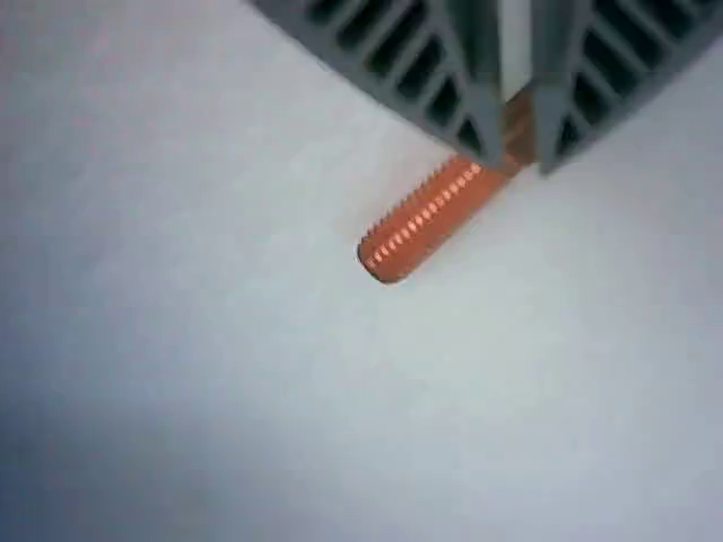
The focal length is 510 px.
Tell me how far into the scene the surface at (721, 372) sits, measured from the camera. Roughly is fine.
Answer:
~7 in.
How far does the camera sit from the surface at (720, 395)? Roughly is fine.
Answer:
~6 in.
